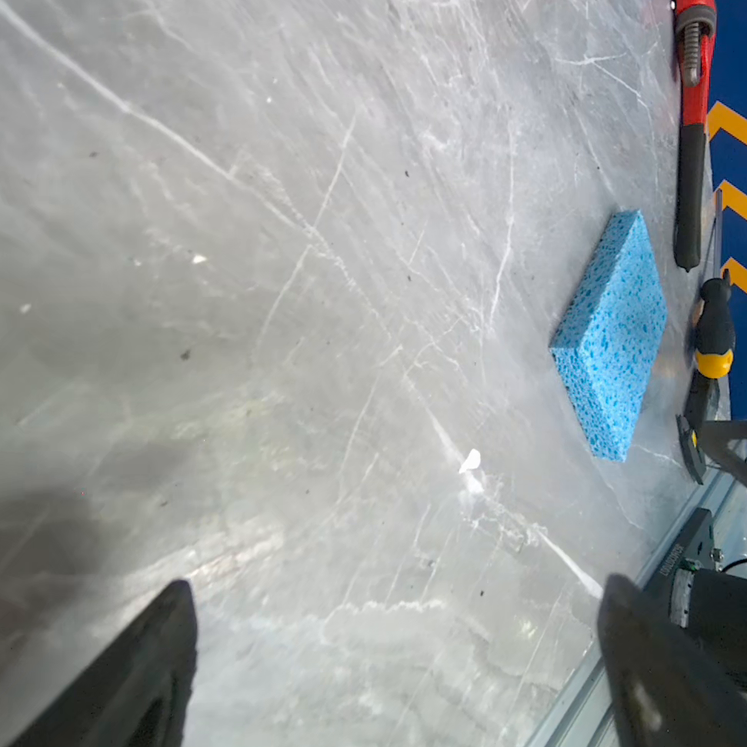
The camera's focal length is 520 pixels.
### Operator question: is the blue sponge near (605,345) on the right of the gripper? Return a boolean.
True

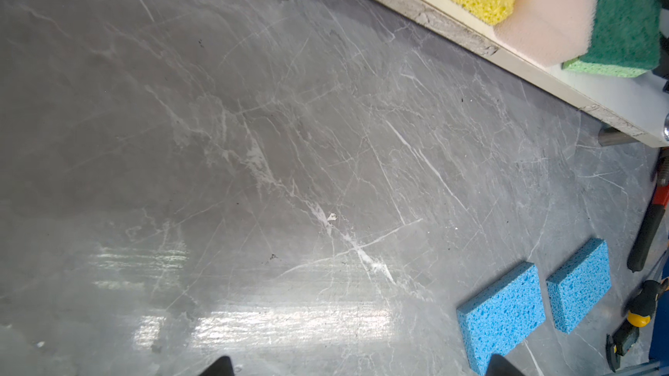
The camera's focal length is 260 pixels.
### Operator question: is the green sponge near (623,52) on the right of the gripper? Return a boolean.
True

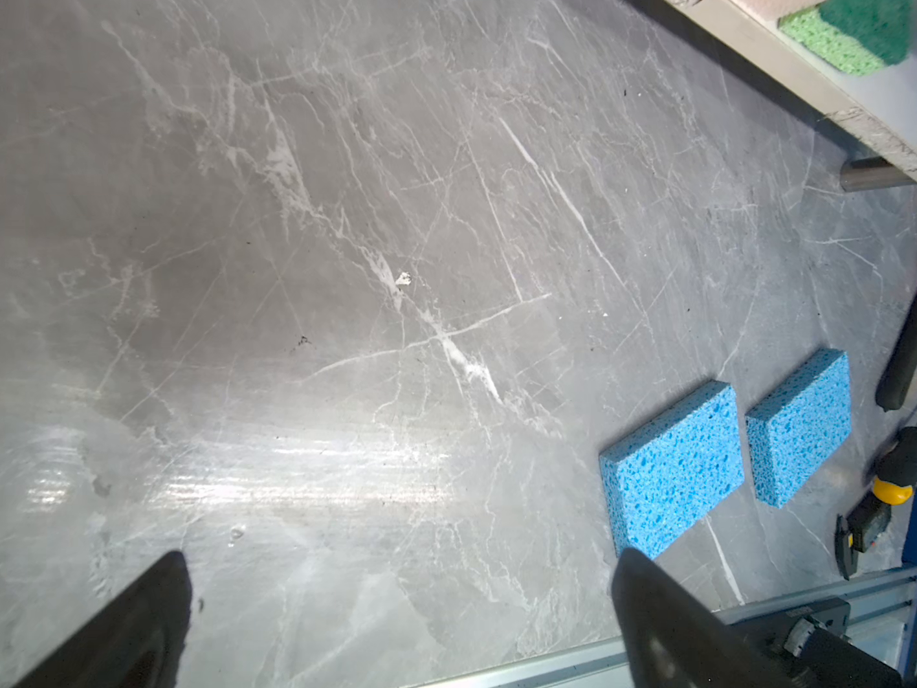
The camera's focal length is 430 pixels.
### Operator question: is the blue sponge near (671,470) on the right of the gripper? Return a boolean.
True

